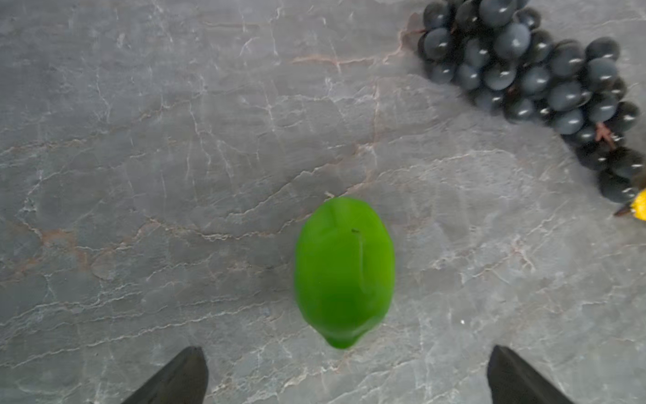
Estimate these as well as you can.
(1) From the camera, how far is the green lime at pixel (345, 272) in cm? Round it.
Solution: about 14 cm
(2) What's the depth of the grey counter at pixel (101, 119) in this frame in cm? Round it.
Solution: about 20 cm
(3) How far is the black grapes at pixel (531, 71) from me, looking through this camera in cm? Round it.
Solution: about 17 cm
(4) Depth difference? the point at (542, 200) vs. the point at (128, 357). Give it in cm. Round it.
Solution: about 3 cm
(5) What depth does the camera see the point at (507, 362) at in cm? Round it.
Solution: about 8 cm
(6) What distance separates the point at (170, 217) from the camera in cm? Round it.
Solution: about 19 cm
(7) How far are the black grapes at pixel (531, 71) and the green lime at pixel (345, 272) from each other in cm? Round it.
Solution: about 16 cm
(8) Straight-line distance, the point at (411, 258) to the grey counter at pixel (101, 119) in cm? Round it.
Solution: about 20 cm
